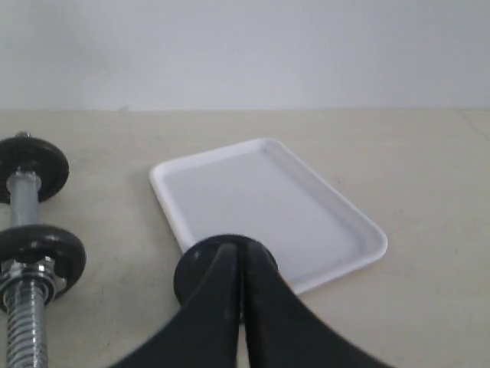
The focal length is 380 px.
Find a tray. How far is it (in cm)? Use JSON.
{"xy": [307, 199], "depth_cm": 46.9}
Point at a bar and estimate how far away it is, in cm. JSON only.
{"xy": [24, 195], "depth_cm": 39.3}
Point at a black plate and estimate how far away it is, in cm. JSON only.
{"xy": [191, 271], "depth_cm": 33.9}
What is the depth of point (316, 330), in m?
0.071
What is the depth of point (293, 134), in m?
0.620
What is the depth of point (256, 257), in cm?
10.4
